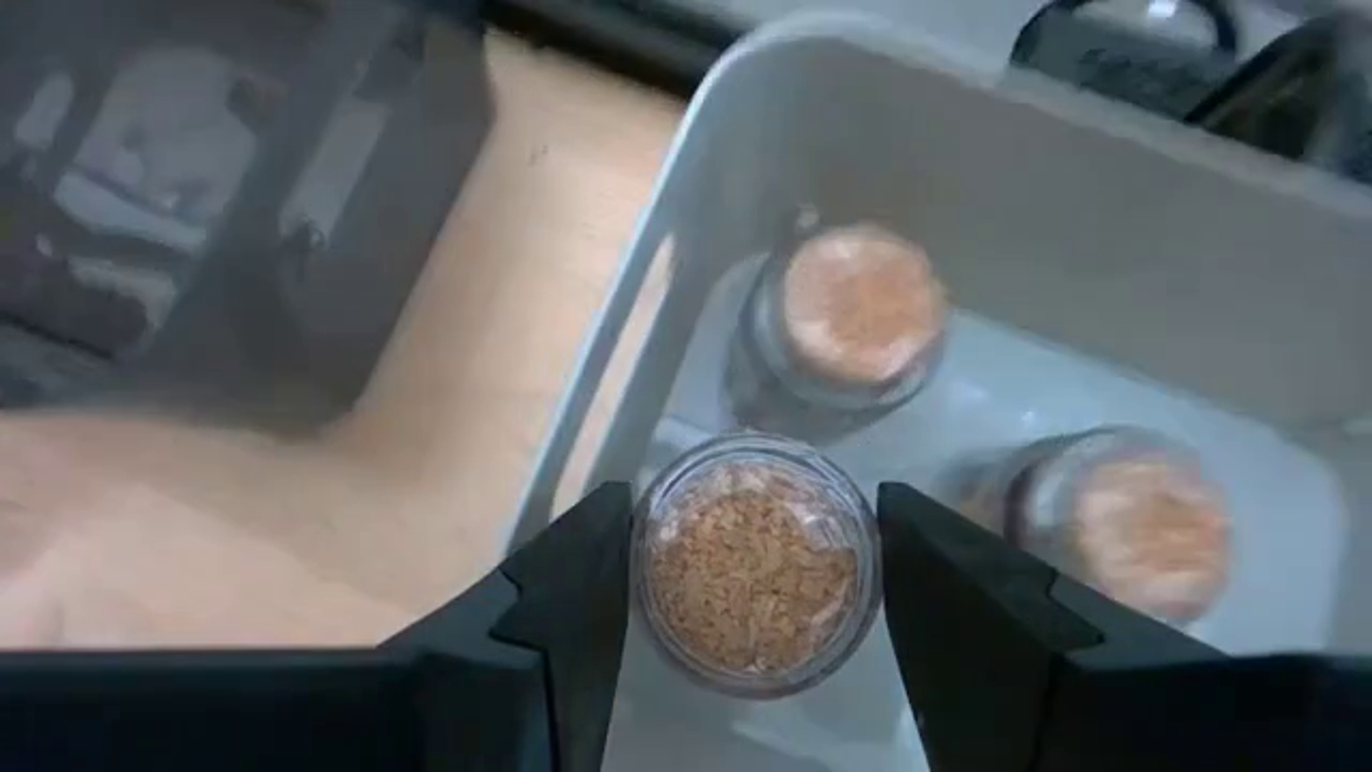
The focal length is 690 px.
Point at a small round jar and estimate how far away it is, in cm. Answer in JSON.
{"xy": [755, 562], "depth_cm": 9.4}
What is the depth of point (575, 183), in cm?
19.9
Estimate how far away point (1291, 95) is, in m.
0.177
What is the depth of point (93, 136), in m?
0.198
